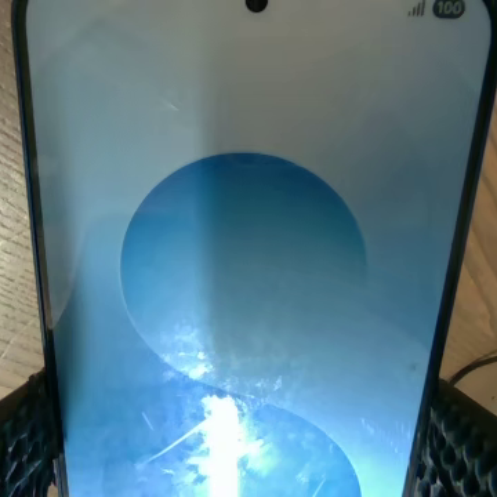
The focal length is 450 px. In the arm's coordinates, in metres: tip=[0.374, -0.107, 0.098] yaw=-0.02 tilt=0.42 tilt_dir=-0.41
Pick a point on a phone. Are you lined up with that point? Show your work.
Phone: at (254, 130)
Where the gripper would land: (236, 407)
Error right in the image ≈ 0.007 m
Error up in the image ≈ 0.056 m
Image right, in the arm's axes = (cos(yaw), sin(yaw)) = (cos(-0.02), sin(-0.02)) = (1.000, -0.020)
Image up, in the arm's axes = (-sin(yaw), cos(yaw)) = (0.020, 1.000)
Move = error right × image right + error up × image up = 0.007 × (1.000, -0.020) + 0.056 × (0.020, 1.000) = (0.008, 0.056) m
New position = tip + move = (0.374, -0.107) + (0.008, 0.056) = (0.382, -0.051) m
Length of the move = √(0.008² + 0.056²) = 0.057 m
Lined up (within 0.02 m)? 0.057 ≥ 0.02, so no
